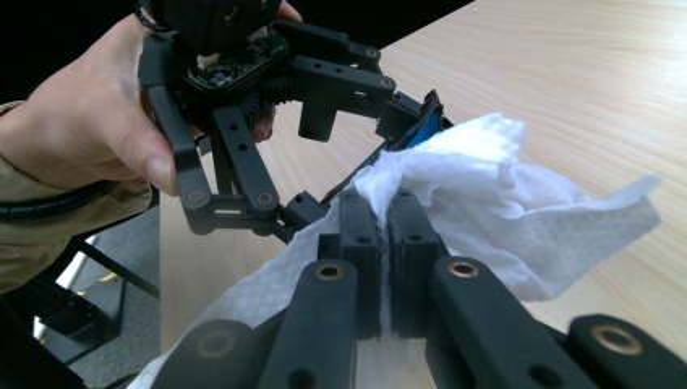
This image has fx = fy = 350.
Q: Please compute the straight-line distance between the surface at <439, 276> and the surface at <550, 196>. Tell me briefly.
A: Approximately 8.1 centimetres.
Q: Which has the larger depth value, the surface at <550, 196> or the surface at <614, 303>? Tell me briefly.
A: The surface at <614, 303>, it's more distant.
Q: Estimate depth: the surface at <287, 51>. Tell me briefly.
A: Approximately 16.0 centimetres.
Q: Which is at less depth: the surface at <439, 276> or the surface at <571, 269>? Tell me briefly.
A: The surface at <439, 276>.
